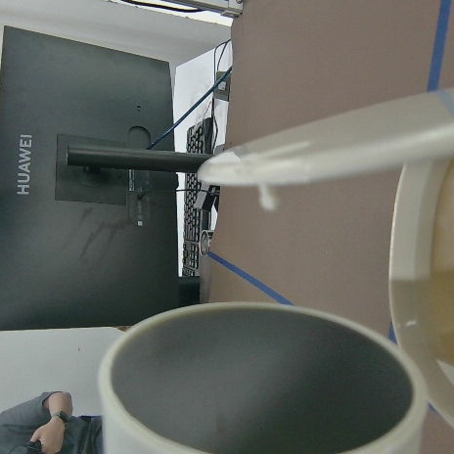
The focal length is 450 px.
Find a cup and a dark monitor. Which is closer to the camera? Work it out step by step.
Cup: at (244, 378), depth ~ 15.5 cm
Dark monitor: at (83, 246), depth ~ 76.4 cm
Comparison: 15.5 < 76.4
Closer to the camera: cup
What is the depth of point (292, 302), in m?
0.521
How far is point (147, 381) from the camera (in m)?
0.140
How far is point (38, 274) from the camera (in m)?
0.728
